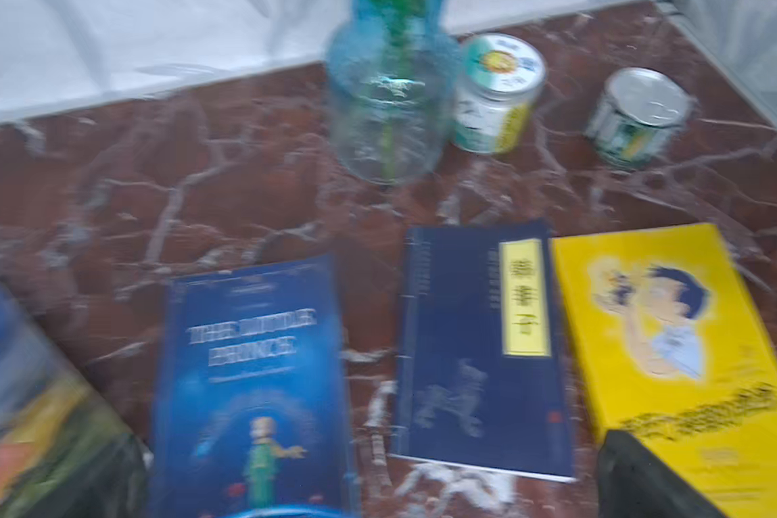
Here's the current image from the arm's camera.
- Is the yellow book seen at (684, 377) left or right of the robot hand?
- right
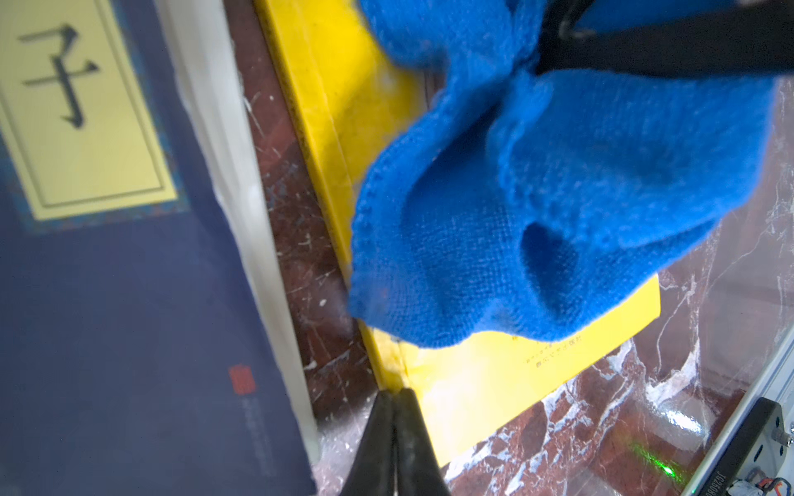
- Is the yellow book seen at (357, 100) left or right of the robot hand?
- left
